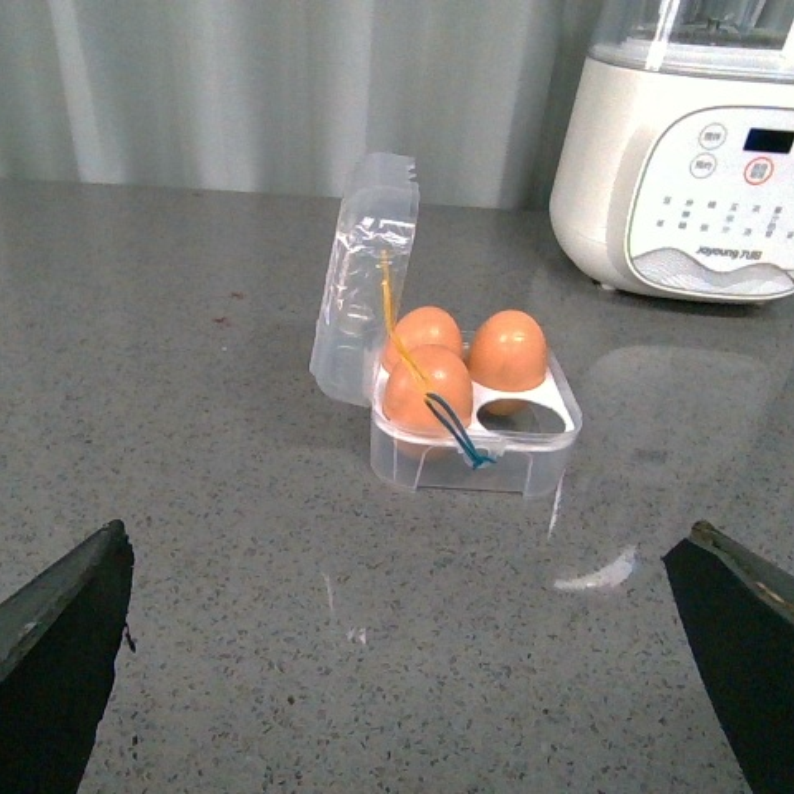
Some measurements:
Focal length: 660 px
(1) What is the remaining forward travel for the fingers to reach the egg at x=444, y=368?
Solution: 0.197 meters
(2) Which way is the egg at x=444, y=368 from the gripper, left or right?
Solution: right
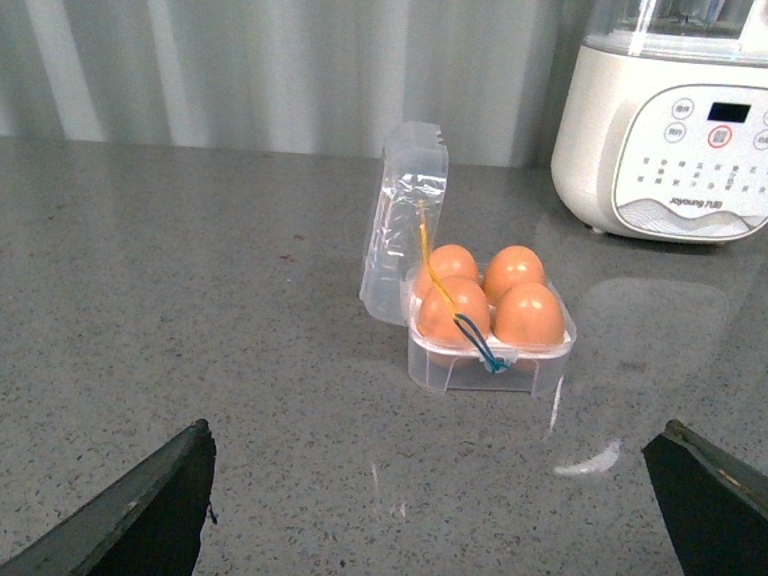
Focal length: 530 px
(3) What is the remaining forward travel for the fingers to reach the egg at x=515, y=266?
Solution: 0.240 meters
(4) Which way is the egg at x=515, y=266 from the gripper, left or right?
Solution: right
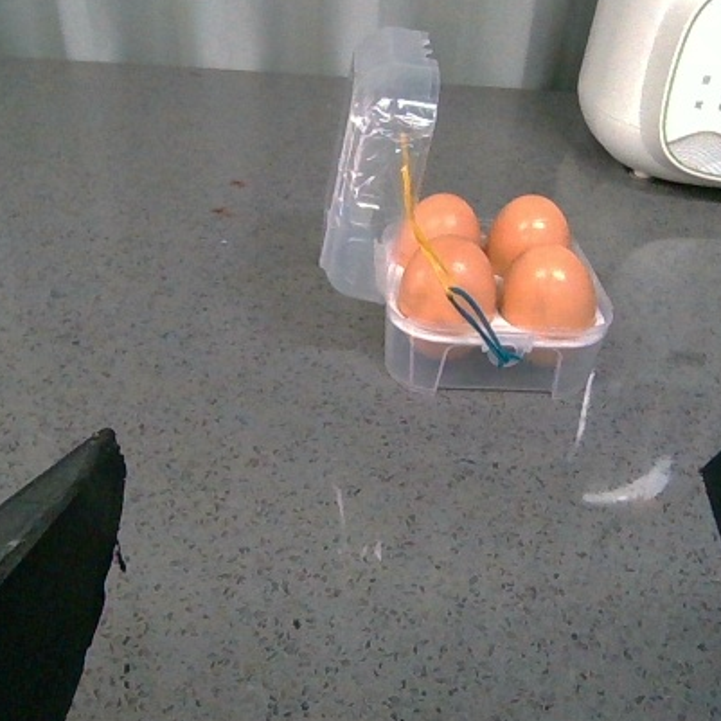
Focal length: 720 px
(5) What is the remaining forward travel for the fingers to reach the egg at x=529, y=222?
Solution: 0.241 meters
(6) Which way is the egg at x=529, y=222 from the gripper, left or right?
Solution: right
